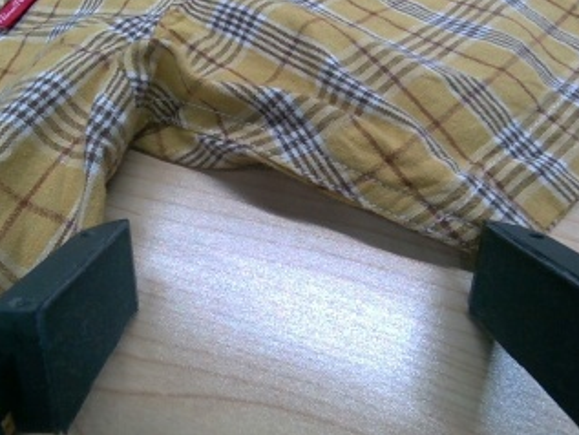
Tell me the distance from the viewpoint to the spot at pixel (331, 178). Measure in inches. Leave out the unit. 4.1
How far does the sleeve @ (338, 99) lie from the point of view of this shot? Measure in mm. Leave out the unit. 112
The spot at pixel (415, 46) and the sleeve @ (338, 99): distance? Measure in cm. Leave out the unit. 4.2
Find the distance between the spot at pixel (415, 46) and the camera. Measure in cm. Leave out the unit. 13.3
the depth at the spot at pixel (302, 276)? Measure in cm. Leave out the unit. 11.0
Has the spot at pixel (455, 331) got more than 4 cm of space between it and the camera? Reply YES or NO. YES.
